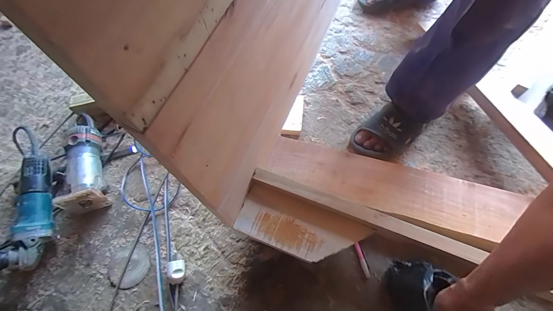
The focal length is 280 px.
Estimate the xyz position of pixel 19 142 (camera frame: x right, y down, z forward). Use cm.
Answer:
(-67.7, -3.4, 72.5)

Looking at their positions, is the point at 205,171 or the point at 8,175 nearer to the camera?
the point at 205,171

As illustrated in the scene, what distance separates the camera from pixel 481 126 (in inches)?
28.72

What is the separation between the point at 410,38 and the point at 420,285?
0.753 m

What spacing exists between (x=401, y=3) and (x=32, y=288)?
125.2cm

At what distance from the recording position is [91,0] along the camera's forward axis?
0.149 metres

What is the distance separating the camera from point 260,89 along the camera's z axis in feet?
1.476

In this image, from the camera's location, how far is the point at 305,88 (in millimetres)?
805

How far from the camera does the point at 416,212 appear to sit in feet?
1.876

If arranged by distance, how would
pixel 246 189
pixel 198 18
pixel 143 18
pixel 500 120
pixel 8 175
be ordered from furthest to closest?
1. pixel 8 175
2. pixel 500 120
3. pixel 246 189
4. pixel 198 18
5. pixel 143 18

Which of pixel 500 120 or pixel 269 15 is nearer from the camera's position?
pixel 269 15

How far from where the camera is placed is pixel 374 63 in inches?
33.36

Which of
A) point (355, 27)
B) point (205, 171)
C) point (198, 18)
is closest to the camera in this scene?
point (198, 18)

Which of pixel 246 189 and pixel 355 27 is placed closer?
pixel 246 189

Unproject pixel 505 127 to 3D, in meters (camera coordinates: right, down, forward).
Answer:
(0.516, -0.064, 0.620)

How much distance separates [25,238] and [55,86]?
50.6 cm

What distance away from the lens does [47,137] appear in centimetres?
74.4

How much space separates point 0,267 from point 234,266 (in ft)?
1.451

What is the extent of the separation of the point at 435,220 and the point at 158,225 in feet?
1.968

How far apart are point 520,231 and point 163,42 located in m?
0.397

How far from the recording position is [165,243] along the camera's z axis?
61.2cm

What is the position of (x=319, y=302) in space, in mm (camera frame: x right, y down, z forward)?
(85, 294, 550)

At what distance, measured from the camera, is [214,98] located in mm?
317
